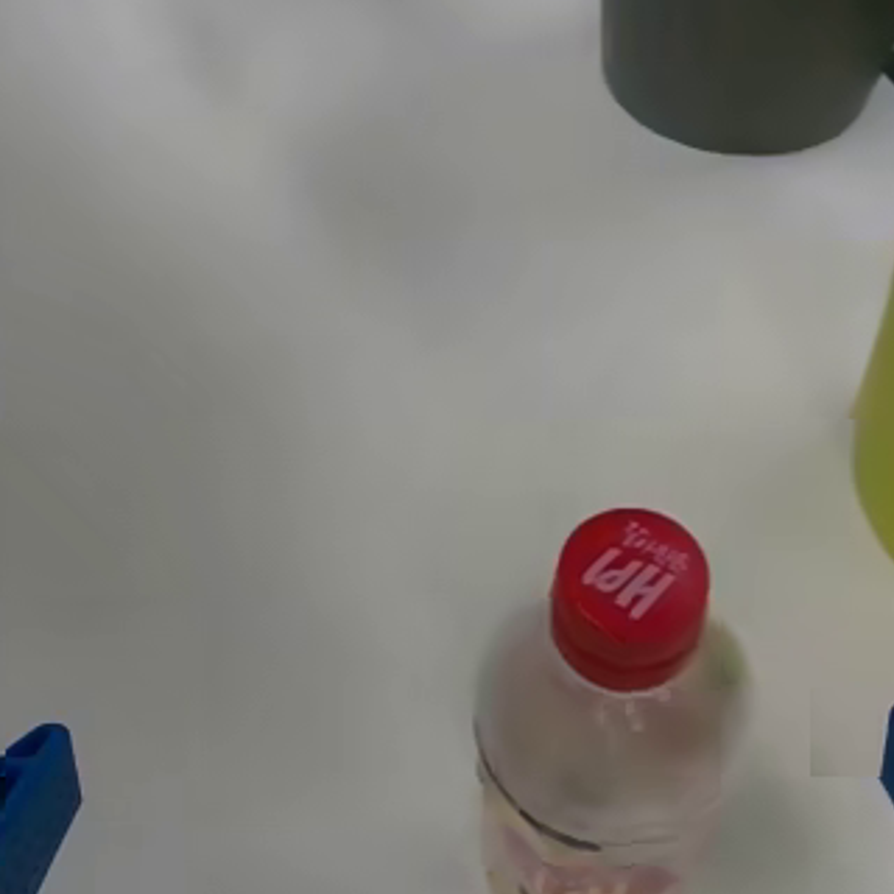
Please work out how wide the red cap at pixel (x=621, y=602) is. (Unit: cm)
2.9
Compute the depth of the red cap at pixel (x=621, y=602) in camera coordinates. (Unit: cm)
21.0
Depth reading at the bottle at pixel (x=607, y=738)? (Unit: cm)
23.4
